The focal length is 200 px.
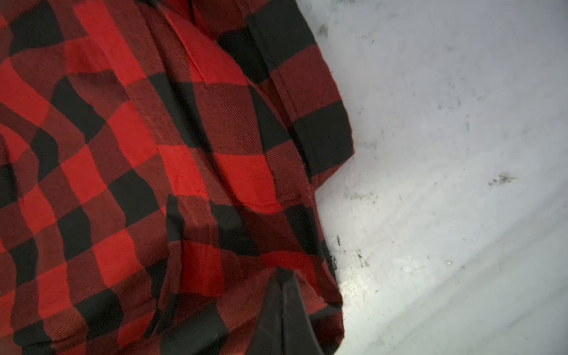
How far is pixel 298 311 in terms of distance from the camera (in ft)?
0.229

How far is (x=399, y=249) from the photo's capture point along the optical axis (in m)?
0.140

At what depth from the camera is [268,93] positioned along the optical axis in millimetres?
139

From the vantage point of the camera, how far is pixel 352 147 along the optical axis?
13.5 cm

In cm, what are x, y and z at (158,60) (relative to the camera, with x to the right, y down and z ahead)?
(-7.1, -6.1, 11.6)

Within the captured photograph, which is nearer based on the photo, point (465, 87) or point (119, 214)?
point (465, 87)

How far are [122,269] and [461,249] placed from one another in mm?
269

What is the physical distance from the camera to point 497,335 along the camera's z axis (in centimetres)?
13.0

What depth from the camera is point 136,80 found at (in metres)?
0.120

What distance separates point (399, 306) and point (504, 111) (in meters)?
0.136

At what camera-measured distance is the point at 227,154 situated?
0.124m

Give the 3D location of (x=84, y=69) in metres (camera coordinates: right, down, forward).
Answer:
(-0.157, -0.077, 0.159)

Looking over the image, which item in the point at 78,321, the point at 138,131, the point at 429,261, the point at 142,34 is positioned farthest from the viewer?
the point at 78,321

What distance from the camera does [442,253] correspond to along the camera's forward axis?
0.440 feet

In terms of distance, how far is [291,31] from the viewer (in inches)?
5.31

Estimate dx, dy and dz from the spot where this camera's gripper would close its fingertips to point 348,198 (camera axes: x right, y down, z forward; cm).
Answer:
(5.0, -3.3, 5.1)

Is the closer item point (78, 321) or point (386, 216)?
point (386, 216)

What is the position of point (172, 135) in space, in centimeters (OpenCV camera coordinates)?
(-6.8, -2.2, 12.6)

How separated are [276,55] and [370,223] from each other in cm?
12.7

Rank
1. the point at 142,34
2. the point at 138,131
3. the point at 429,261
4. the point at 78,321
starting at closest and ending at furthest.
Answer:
1. the point at 142,34
2. the point at 429,261
3. the point at 138,131
4. the point at 78,321

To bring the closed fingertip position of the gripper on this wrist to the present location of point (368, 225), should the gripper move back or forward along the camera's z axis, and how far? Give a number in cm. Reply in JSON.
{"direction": "forward", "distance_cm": 4.9}

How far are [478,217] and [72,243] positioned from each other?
33.4 cm

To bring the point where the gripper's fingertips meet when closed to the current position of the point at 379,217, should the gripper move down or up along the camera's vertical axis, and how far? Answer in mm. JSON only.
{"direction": "up", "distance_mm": 21}

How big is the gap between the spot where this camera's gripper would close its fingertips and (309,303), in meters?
0.025

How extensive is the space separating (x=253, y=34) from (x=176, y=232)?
14.9 cm

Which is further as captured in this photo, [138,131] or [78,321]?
[78,321]

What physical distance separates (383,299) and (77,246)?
272 millimetres
